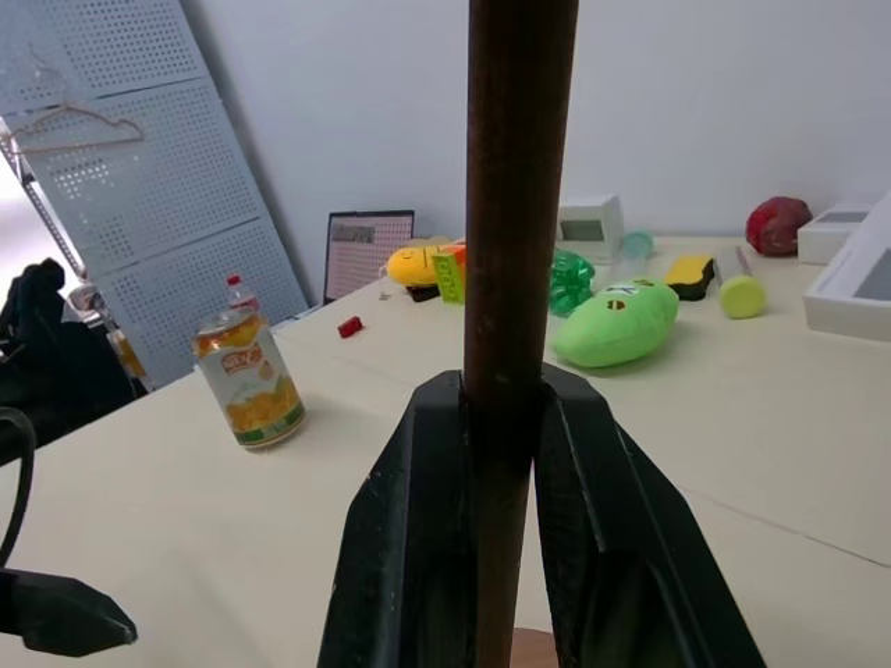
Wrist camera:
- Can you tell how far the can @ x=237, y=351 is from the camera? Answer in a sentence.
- Along the camera's viewing axis, the can @ x=237, y=351 is 44.8 centimeters out.
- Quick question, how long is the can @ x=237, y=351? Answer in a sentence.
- Based on the photo, the length of the can @ x=237, y=351 is estimated at 11.8 centimeters.
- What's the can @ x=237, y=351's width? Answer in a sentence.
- The can @ x=237, y=351 measures 6.2 centimeters across.
